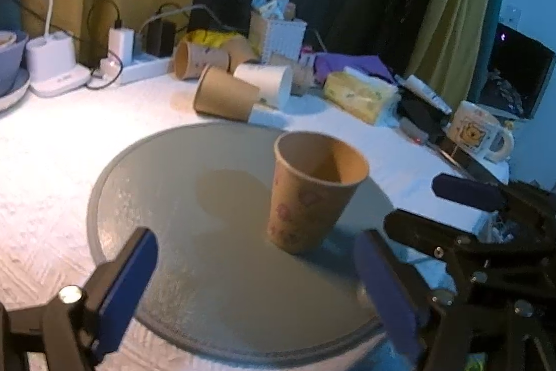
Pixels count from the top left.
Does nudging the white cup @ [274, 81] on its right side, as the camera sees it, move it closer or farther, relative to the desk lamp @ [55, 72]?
closer

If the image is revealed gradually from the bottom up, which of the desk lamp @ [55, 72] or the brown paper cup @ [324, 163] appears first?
the brown paper cup

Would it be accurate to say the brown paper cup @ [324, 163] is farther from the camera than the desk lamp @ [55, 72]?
no

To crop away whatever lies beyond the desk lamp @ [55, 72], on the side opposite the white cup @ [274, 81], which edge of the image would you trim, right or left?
left

